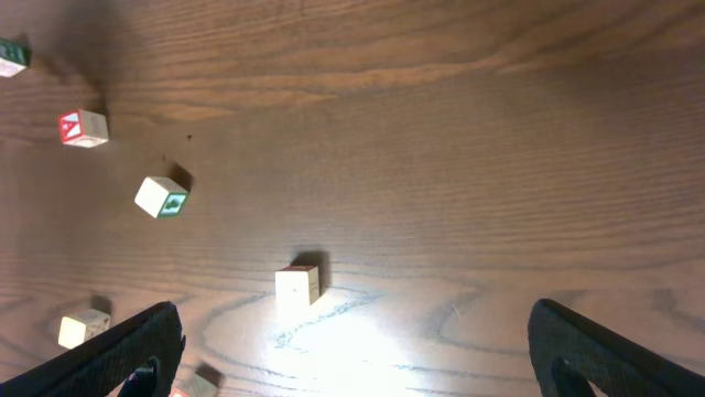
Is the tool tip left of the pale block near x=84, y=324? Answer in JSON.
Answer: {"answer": false}
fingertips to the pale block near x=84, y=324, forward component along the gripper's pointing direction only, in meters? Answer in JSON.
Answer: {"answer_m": 0.201}
